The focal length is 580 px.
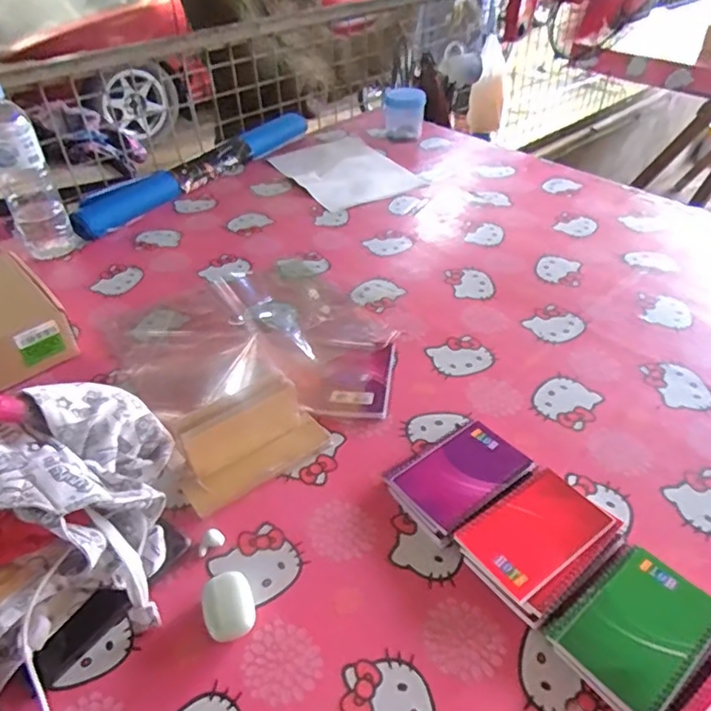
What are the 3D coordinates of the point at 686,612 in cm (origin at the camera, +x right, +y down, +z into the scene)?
(27.6, 21.4, 48.3)

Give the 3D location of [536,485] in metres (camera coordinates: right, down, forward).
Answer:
(0.180, 0.130, 0.577)

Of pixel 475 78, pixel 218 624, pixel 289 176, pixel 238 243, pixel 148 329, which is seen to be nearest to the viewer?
pixel 218 624

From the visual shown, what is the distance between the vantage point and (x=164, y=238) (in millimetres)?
1023

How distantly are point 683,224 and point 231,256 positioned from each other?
0.788 meters

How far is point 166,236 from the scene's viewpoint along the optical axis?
1.026 metres

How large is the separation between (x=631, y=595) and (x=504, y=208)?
0.746m

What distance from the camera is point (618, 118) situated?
8.056ft

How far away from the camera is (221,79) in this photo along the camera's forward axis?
1.225 meters

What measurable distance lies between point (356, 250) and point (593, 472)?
0.527 meters

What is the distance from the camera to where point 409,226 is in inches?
39.78

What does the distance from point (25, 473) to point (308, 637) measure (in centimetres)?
27.4

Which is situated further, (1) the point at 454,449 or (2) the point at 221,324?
(2) the point at 221,324

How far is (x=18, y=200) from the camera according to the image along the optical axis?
94.5cm

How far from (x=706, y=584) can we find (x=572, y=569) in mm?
122

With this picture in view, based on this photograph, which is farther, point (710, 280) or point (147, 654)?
point (710, 280)

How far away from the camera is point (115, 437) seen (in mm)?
563

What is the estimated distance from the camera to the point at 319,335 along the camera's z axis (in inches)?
30.24

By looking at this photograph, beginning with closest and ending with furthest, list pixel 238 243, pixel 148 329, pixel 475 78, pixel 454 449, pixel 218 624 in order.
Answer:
pixel 218 624 → pixel 454 449 → pixel 148 329 → pixel 238 243 → pixel 475 78

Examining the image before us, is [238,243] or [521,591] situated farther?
[238,243]

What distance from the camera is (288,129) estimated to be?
1298 millimetres

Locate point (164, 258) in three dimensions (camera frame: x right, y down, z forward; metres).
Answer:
(-0.324, -0.164, 0.985)

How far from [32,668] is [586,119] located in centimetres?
251.9
